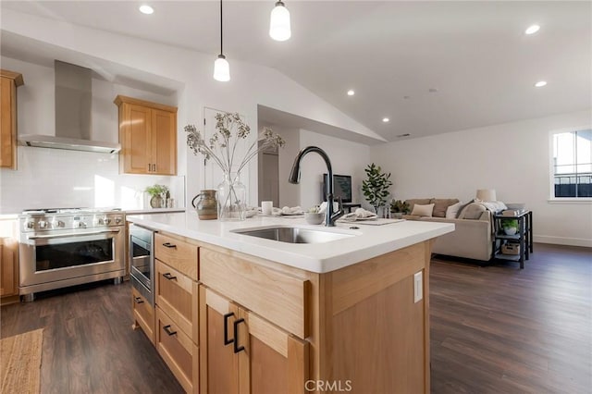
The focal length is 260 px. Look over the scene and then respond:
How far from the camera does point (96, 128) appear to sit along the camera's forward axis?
3486 mm

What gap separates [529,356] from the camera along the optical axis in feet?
5.42

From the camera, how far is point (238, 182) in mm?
1580

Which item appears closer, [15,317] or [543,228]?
[15,317]

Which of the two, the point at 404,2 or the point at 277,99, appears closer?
the point at 404,2

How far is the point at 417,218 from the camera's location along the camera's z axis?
461 cm

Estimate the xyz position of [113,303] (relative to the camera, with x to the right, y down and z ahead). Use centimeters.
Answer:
(-182, 107, 256)

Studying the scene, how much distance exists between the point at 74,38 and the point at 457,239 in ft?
18.0

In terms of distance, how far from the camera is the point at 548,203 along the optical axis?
5293mm

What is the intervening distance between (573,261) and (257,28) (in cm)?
564

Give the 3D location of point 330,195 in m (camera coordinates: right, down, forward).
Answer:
(0.17, -0.01, 1.26)

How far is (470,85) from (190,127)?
4.92 m

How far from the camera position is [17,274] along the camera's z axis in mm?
2576

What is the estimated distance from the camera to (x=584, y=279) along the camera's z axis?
3.04 metres

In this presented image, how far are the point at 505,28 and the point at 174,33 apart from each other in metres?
4.12

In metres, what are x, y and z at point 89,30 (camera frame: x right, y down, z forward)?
(-2.28, -1.84, 2.83)

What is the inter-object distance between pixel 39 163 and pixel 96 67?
1354 millimetres

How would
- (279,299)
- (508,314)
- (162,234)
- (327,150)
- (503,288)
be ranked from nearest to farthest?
(279,299) → (162,234) → (508,314) → (503,288) → (327,150)

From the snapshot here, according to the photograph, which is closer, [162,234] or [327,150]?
[162,234]

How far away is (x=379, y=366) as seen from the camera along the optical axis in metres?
0.85

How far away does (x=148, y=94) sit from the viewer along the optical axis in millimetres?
3869

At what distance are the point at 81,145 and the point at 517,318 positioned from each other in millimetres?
4846

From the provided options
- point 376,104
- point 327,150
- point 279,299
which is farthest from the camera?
point 327,150
